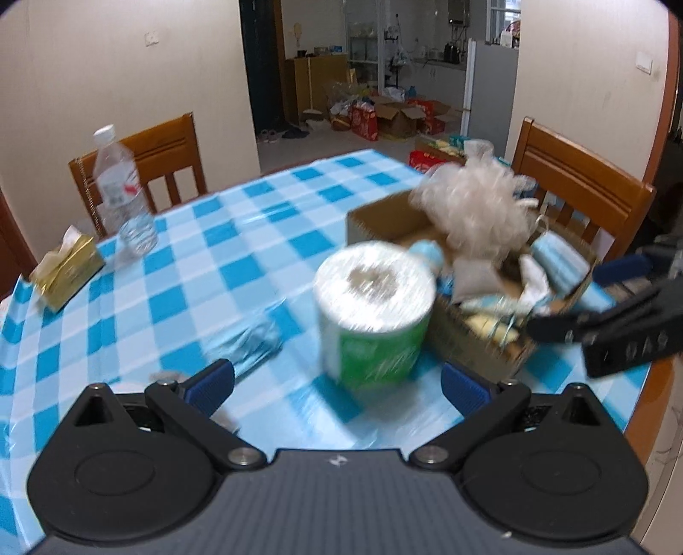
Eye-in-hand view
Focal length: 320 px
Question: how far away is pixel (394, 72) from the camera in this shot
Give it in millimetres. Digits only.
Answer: 3585

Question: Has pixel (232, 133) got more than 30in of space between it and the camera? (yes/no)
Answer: Yes.

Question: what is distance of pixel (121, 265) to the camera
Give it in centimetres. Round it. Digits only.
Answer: 44

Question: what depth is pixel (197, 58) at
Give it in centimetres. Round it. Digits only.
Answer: 139

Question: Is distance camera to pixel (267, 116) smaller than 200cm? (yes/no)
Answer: No.

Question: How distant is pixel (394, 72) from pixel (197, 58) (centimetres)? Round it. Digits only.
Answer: 313

